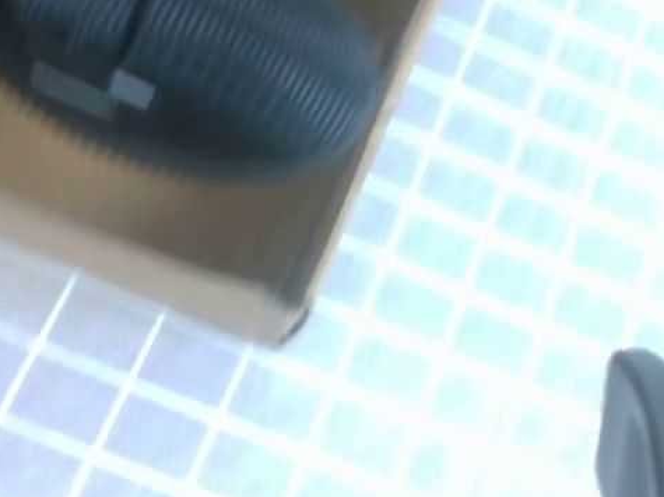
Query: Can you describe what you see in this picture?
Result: A blurry view from above shows a cardboard box holding a dark, ribbed, rounded object, on a brightly lit surface of small square tiles, with part of a dark grey object at the right edge.
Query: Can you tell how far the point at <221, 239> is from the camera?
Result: about 447 millimetres
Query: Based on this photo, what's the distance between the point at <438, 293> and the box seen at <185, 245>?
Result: about 141 millimetres
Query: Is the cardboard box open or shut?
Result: The cardboard box is open at the top.
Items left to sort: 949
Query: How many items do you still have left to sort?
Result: 949 items.
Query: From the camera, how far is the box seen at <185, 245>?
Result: about 444 millimetres
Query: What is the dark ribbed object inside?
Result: A cardboard box.
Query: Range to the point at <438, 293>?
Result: about 465 millimetres
